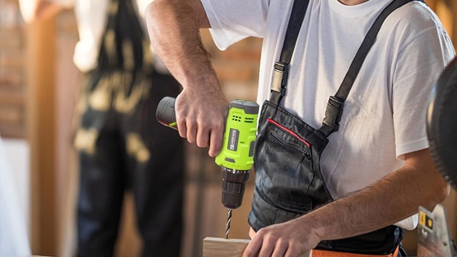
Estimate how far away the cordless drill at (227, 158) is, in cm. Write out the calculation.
Edge pixels: (227, 113), (227, 238)
True size ≈ 21.0 cm
Size in pixels = 238 - 113 = 125 px
Focal length ≈ 1060 px
Depth = focal length · true size / size in pixels = 1060 · 21.0 / 125 = 178.1 cm
